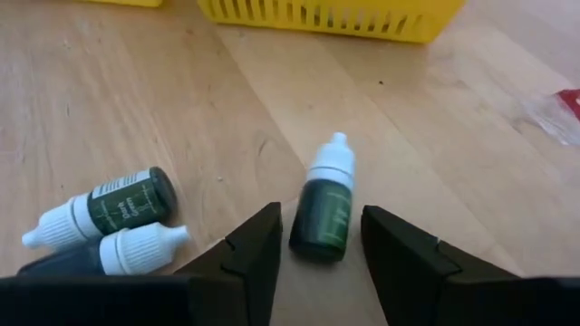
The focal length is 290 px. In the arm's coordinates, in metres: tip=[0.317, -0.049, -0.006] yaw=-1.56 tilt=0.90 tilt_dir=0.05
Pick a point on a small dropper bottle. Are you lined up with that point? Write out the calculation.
Small dropper bottle: pixel (319, 234)
Spot straight below the gripper: (319, 214)
Error right in the image ≈ -0.001 m
Error up in the image ≈ -0.012 m
Image right, in the arm's axes = (cos(yaw), sin(yaw)) = (cos(-1.56), sin(-1.56)) = (0.011, -1.000)
Image up, in the arm's axes = (-sin(yaw), cos(yaw)) = (1.000, 0.011)
Move = error right × image right + error up × image up = -0.001 × (0.011, -1.000) + (-0.012) × (1.000, 0.011) = (-0.012, 0.001) m
Goal = tip + move = (0.317, -0.049) + (-0.012, 0.001) = (0.305, -0.048) m
Length of the move = √((-0.012)² + 0.001²) = 0.012 m
Lined up (within 0.02 m)? 0.012 < 0.02, so yes
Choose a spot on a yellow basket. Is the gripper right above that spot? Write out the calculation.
Yellow basket: pixel (410, 21)
Spot straight below the gripper: (319, 214)
Error right in the image ≈ 0.047 m
Error up in the image ≈ 0.092 m
Image right, in the arm's axes = (cos(yaw), sin(yaw)) = (cos(-1.56), sin(-1.56)) = (0.011, -1.000)
Image up, in the arm's axes = (-sin(yaw), cos(yaw)) = (1.000, 0.011)
Move = error right × image right + error up × image up = 0.047 × (0.011, -1.000) + 0.092 × (1.000, 0.011) = (0.093, -0.046) m
Goal = tip + move = (0.317, -0.049) + (0.093, -0.046) = (0.410, -0.095) m
Length of the move = √(0.093² + (-0.046)²) = 0.104 m
Lined up (within 0.02 m)? 0.104 ≥ 0.02, so no
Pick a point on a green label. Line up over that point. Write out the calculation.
Green label: pixel (125, 206)
Spot straight below the gripper: (319, 214)
Error right in the image ≈ -0.064 m
Error up in the image ≈ -0.003 m
Image right, in the arm's axes = (cos(yaw), sin(yaw)) = (cos(-1.56), sin(-1.56)) = (0.011, -1.000)
Image up, in the arm's axes = (-sin(yaw), cos(yaw)) = (1.000, 0.011)
Move = error right × image right + error up × image up = -0.064 × (0.011, -1.000) + (-0.003) × (1.000, 0.011) = (-0.004, 0.064) m
Goal = tip + move = (0.317, -0.049) + (-0.004, 0.064) = (0.313, 0.015) m
Length of the move = √((-0.004)² + 0.064²) = 0.064 m
Lined up already (within 0.02 m)? 0.064 ≥ 0.02, so no
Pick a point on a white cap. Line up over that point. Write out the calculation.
White cap: pixel (138, 249)
Spot straight below the gripper: (319, 214)
Error right in the image ≈ -0.057 m
Error up in the image ≈ -0.016 m
Image right, in the arm's axes = (cos(yaw), sin(yaw)) = (cos(-1.56), sin(-1.56)) = (0.011, -1.000)
Image up, in the arm's axes = (-sin(yaw), cos(yaw)) = (1.000, 0.011)
Move = error right × image right + error up × image up = -0.057 × (0.011, -1.000) + (-0.016) × (1.000, 0.011) = (-0.017, 0.057) m
Goal = tip + move = (0.317, -0.049) + (-0.017, 0.057) = (0.300, 0.008) m
Length of the move = √((-0.017)² + 0.057²) = 0.059 m
Lined up already (within 0.02 m)? 0.059 ≥ 0.02, so no
